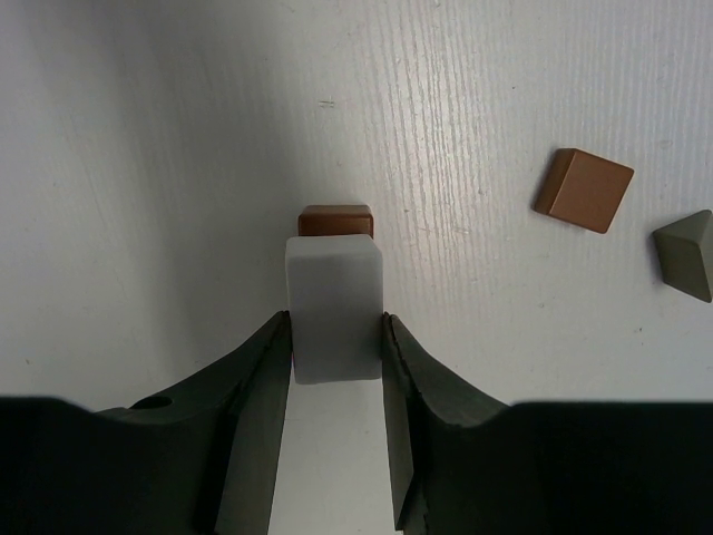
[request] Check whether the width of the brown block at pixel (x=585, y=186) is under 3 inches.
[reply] yes
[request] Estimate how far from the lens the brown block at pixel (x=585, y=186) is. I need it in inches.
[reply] about 7.3 inches
